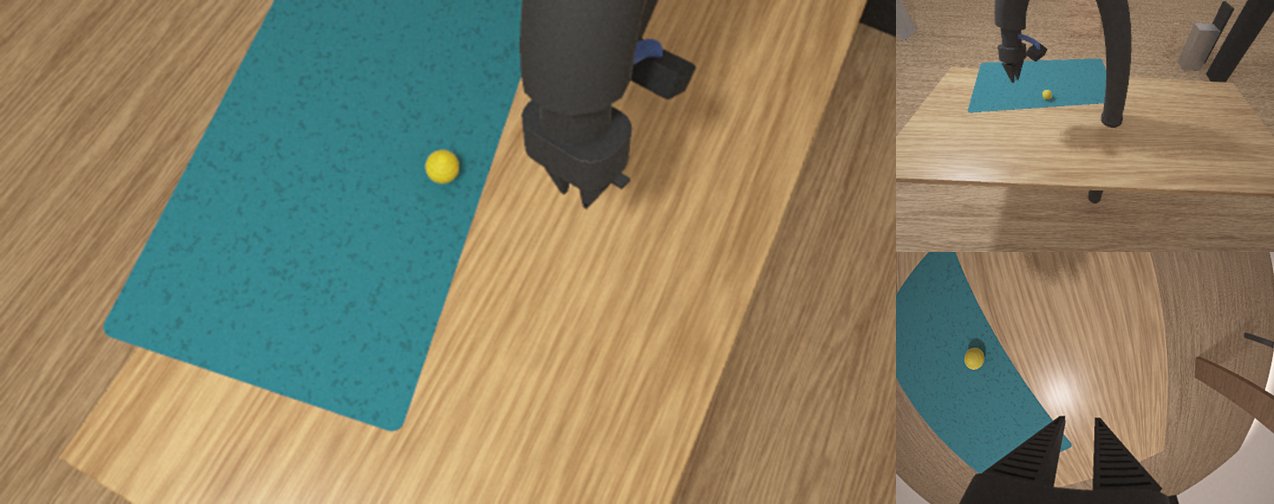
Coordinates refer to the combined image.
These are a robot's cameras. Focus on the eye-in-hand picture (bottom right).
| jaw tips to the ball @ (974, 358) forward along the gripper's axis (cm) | 13.0 |
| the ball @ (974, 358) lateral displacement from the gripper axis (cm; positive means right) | -20.9 |
